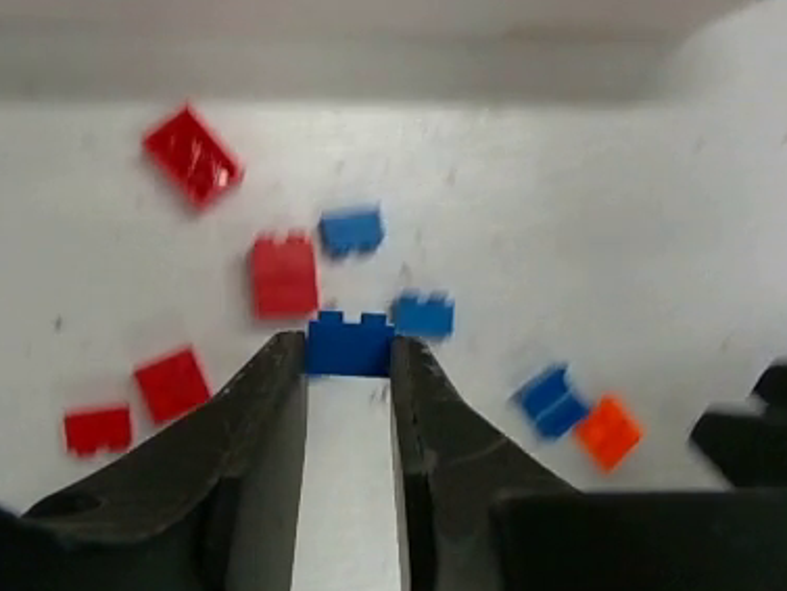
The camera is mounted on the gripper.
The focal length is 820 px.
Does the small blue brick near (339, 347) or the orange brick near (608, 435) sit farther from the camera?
The orange brick
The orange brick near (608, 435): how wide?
About 1.6 cm
